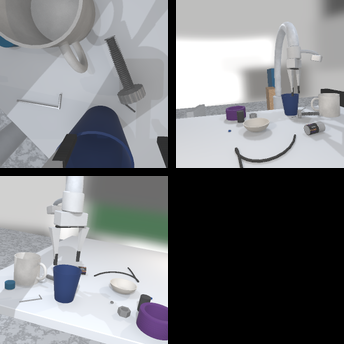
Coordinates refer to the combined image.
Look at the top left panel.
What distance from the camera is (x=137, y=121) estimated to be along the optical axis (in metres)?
0.255

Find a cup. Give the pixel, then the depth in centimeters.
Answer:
(98, 156), 23.7 centimeters

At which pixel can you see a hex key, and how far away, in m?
[43, 105], 0.273 m

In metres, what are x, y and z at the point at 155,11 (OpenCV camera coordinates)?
(0.097, -0.098, 0.211)

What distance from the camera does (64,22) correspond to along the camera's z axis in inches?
9.21

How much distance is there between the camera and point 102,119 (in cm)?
19.6

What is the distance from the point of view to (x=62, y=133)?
0.284 meters

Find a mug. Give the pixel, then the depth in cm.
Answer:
[35, 0], 23.4 cm

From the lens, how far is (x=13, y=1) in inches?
7.89

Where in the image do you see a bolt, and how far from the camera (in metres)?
[130, 108], 0.248 metres

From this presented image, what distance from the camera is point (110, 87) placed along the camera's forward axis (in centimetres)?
24.9

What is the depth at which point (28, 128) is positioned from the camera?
11.50 inches

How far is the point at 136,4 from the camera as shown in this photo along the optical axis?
0.214 m
